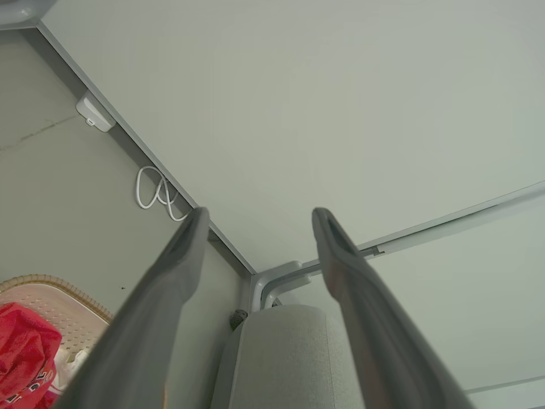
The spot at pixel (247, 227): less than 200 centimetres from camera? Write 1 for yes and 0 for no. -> 1
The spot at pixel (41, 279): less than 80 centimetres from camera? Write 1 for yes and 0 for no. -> 1
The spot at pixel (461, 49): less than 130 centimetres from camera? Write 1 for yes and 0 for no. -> 1
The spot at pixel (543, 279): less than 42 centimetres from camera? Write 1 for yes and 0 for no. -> 0
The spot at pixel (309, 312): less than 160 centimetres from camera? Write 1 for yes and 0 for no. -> 1
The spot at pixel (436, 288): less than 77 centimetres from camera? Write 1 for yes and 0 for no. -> 0
